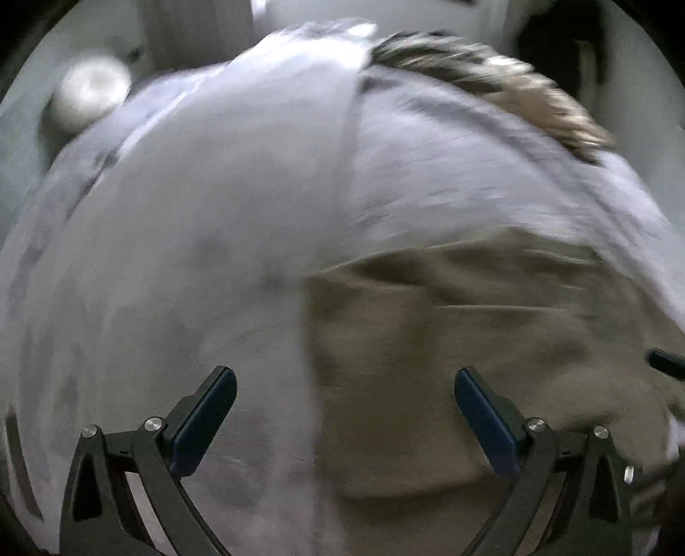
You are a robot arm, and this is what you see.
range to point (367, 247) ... 22.5 centimeters.
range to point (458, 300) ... 20.1 centimeters.
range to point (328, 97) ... 33.9 centimeters.
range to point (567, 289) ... 19.8 centimeters.
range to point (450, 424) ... 15.4 centimeters.
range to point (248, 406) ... 15.5 centimeters.
